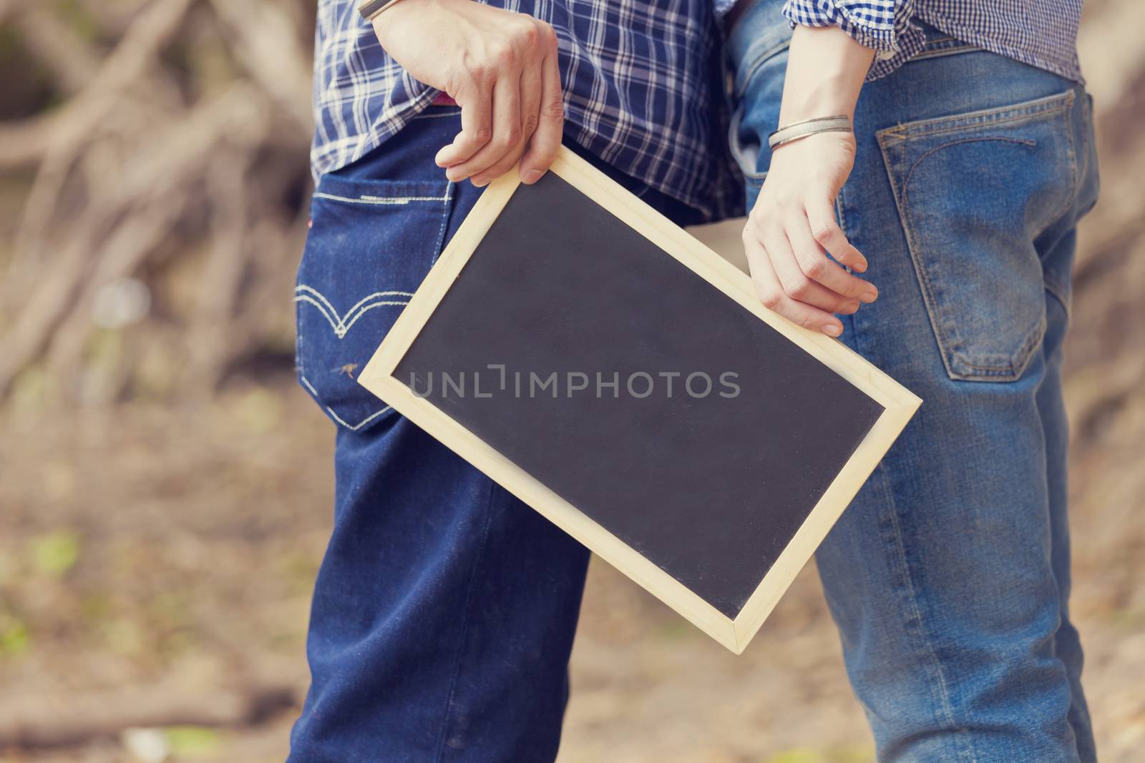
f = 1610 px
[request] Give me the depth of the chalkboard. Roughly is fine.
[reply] Approx. 105 centimetres
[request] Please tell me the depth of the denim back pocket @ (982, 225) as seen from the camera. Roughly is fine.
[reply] Approx. 105 centimetres
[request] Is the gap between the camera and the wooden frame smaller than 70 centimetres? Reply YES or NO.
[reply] NO
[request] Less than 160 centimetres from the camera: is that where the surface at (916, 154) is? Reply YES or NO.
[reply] YES
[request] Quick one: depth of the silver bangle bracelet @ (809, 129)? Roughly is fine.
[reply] Approx. 102 centimetres
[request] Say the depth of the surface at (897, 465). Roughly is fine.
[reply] Approx. 107 centimetres
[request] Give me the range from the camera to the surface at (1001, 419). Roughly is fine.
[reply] Approx. 106 centimetres
